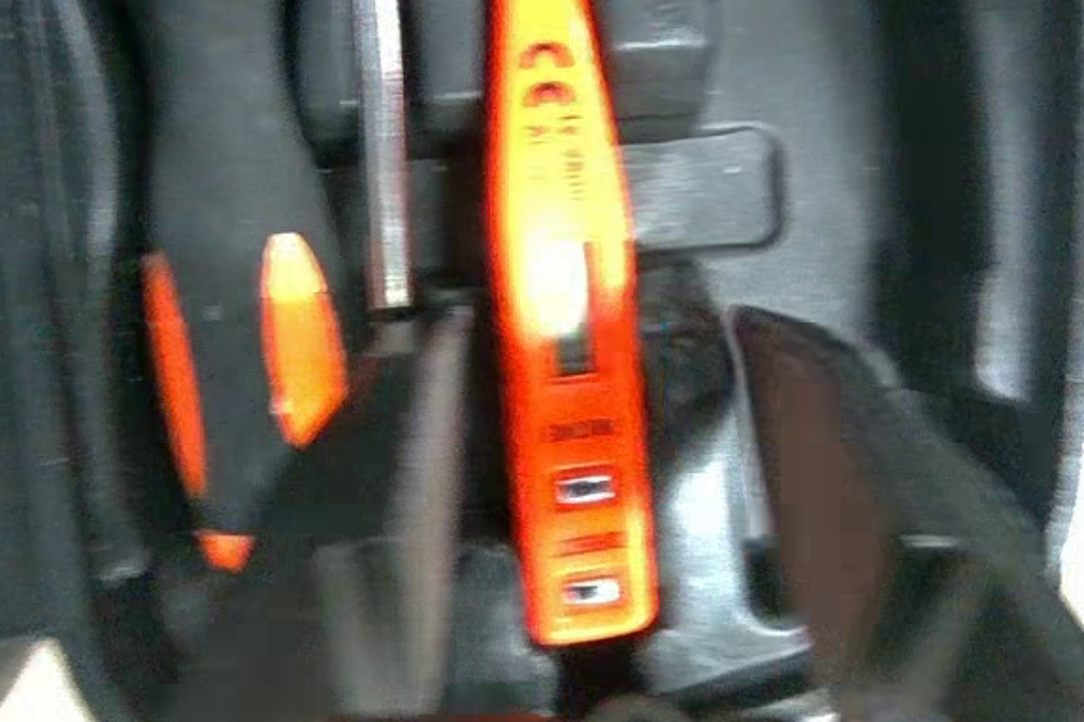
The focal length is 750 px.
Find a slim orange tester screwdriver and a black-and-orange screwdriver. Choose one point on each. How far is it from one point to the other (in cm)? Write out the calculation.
Slim orange tester screwdriver: at (562, 249), depth ≈ 9.8 cm
Black-and-orange screwdriver: at (244, 268), depth ≈ 9.0 cm
Difference across the image ≈ 3.9 cm
Depth difference = 9.8 - 9.0 = 0.8 cm
Total distance = √(difference across the image² + depth difference²) = √(3.9² + 0.8²) = 4.0 cm
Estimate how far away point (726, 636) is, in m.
0.112
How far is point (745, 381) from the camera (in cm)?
10.9
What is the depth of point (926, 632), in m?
0.066
